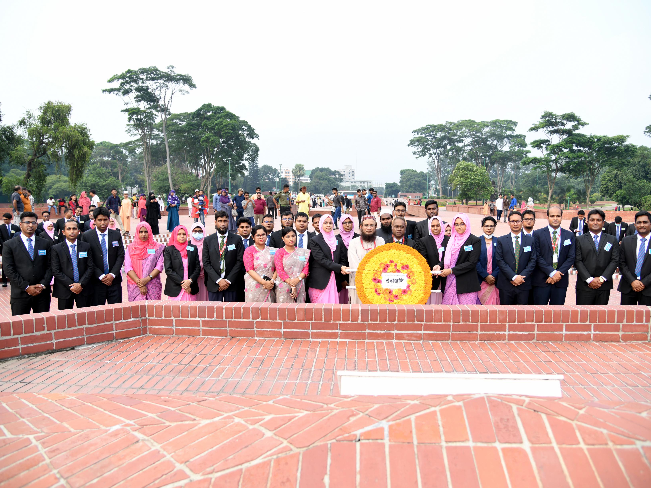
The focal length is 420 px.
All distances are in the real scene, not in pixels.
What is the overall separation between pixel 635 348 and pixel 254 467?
3.76 metres

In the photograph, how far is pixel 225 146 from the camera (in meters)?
53.6

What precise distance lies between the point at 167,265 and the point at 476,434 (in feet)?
15.4

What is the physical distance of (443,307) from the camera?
4111 millimetres

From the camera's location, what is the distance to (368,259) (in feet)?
16.1

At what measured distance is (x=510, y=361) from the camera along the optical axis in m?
3.57

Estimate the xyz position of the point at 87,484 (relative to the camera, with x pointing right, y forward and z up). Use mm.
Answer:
(-1001, 1780, -1012)

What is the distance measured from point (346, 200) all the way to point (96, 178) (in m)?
49.6

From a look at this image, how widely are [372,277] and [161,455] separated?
129 inches

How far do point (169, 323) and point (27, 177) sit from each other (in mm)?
34661

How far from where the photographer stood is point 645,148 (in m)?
48.6

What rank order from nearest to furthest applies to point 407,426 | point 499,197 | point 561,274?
point 407,426 < point 561,274 < point 499,197

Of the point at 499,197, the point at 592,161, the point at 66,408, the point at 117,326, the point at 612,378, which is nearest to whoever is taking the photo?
the point at 66,408

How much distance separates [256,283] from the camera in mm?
5291

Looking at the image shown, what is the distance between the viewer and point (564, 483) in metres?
1.63

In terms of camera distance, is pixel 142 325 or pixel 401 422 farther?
pixel 142 325

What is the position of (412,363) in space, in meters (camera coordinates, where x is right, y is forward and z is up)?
(0.71, 3.48, -0.99)

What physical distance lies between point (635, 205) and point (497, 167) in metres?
37.1

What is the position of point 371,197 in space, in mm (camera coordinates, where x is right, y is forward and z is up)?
(2133, 19746, 2180)

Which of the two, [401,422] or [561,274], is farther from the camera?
[561,274]

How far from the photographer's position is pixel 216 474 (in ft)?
5.81

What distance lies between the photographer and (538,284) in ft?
17.7

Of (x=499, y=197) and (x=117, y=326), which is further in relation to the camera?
(x=499, y=197)
